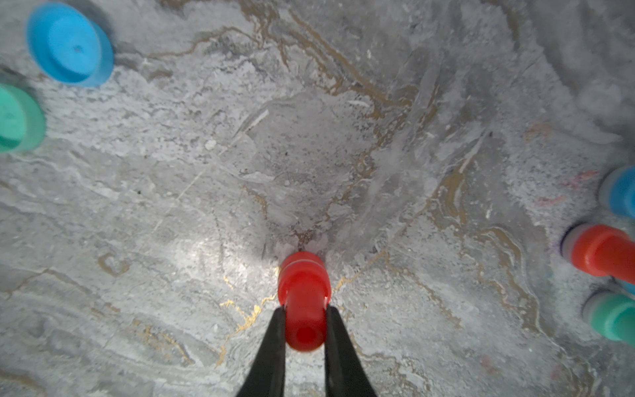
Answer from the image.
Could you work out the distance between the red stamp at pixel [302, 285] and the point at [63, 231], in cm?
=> 11.9 cm
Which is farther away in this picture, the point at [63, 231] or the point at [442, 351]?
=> The point at [442, 351]
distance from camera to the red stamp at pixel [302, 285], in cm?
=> 9.4 cm
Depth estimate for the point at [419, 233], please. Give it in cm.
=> 12.3 cm
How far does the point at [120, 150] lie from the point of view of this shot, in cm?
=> 10.2 cm
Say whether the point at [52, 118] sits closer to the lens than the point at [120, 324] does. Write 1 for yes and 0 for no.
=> 1
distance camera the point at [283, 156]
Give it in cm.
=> 10.8 cm
